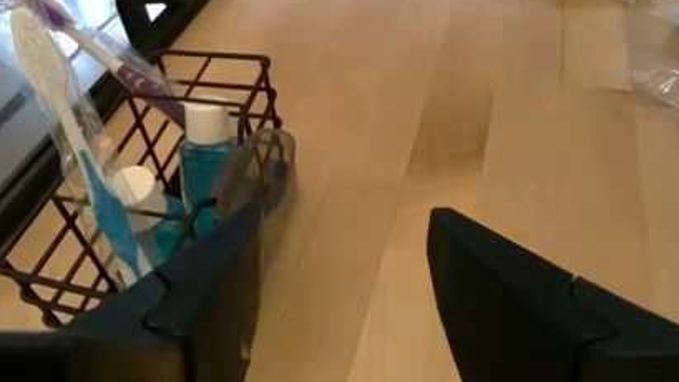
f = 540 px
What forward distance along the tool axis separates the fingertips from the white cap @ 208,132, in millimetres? 163
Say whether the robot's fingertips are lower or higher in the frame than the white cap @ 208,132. lower
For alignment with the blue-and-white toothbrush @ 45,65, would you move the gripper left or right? left
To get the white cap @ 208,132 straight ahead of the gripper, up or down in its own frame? down
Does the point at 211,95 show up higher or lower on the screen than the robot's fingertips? higher
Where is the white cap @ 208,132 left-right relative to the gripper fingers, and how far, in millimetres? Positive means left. 55
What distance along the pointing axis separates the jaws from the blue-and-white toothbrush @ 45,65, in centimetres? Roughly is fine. 9
